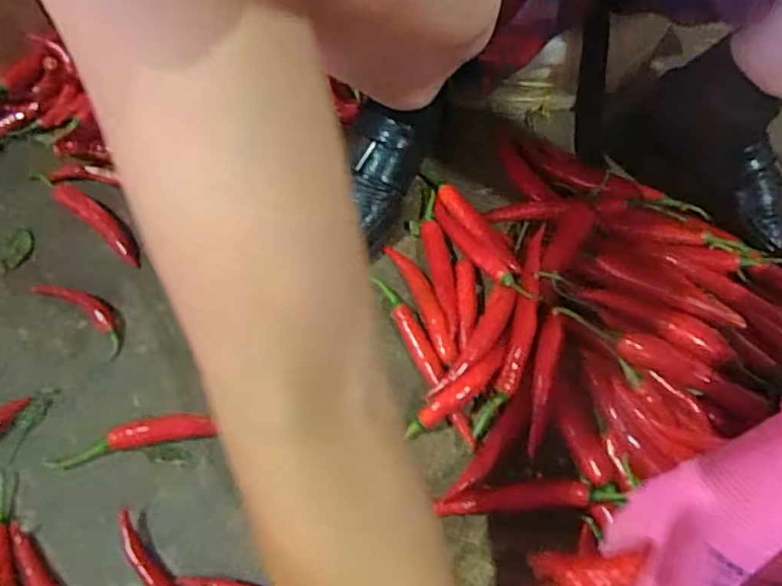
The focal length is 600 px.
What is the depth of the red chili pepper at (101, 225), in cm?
57.2
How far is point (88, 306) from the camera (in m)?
0.515
